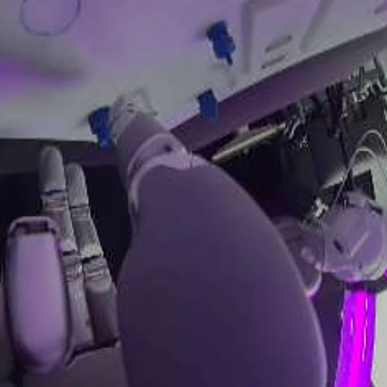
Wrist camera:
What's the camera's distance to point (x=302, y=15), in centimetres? ~14.2 centimetres
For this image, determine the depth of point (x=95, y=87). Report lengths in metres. ~0.128 metres
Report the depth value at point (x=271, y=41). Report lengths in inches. ~6.5 inches
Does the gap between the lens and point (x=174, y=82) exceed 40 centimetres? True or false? False
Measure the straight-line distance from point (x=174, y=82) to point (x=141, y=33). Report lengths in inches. ~3.1 inches
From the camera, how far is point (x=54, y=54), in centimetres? ~8.2 centimetres
